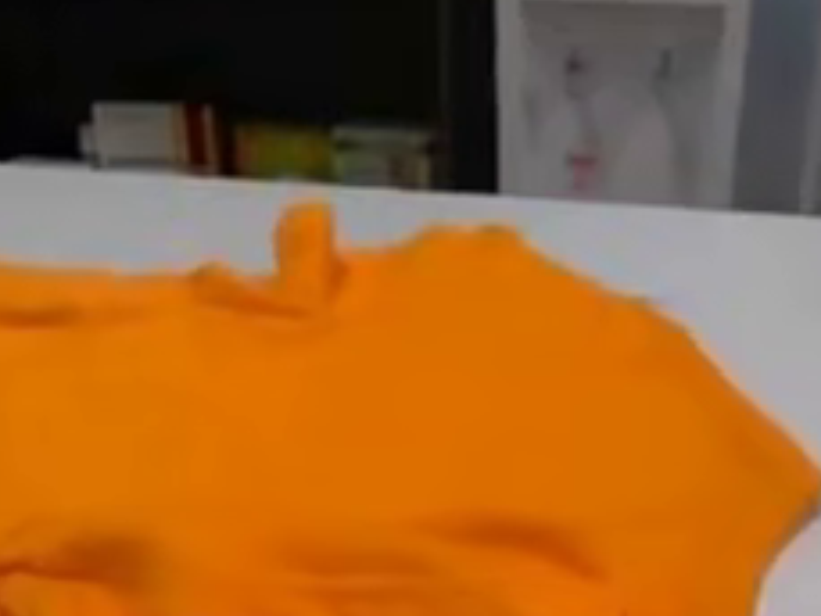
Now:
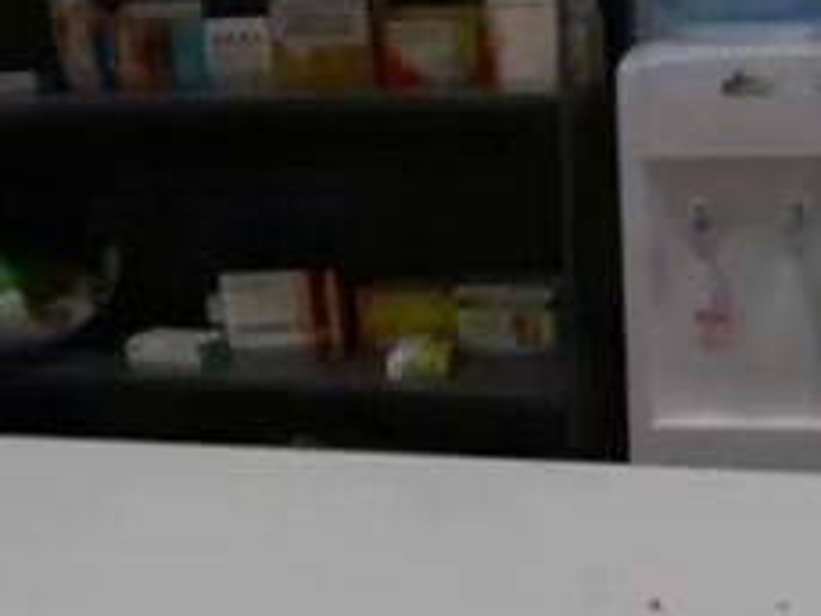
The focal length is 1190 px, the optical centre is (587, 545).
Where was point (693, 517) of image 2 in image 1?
[534, 229]
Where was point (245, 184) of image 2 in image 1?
[119, 11]
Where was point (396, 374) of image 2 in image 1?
hidden
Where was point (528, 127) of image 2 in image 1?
out of view
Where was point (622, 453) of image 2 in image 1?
hidden
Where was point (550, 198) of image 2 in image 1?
[429, 44]
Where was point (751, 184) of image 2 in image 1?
[620, 28]
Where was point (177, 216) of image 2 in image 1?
[47, 41]
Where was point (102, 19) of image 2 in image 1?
out of view
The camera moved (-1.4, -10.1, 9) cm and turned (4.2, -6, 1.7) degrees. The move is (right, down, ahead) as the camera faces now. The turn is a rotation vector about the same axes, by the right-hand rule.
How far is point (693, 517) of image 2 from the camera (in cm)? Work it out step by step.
Same point in image 1: (534, 229)
Lens distortion: small
Corrected for the turn = (534, 229) rotated by (-4.2, 6, -1.7) degrees = (651, 321)
Shift in y = 321 − 517 = -196 px
Pixels from centre = 321 − 545 = -224 px
Depth = (focal length × move down − pixels from centre × move ahead) ÷ shift = (1190 × (-10.1) − (-224) × 9) ÷ (-196) = (-12019 − (-2016)) ÷ (-196) = -10003 ÷ (-196) = 51.0 cm
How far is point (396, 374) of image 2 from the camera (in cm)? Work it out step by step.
Same point in image 1: hidden, so can't triangulate
Depth by eye ≈ 161.4 cm
